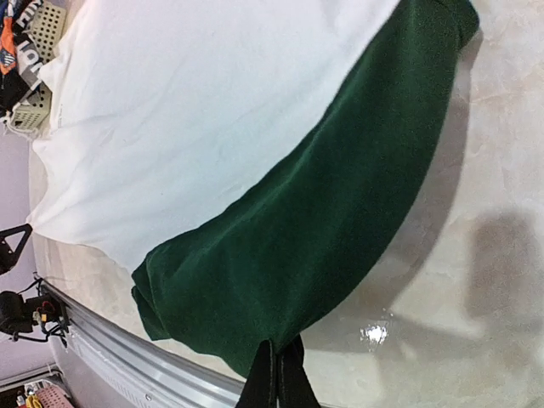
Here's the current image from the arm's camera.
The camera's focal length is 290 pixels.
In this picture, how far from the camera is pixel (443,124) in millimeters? 127 millimeters
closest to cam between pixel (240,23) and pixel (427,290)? Pixel (427,290)
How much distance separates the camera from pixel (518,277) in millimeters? 110 millimeters
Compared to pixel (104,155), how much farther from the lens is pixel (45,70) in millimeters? 90 millimeters
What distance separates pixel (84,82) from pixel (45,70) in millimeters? 169 millimeters
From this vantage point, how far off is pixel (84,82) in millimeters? 351 millimeters
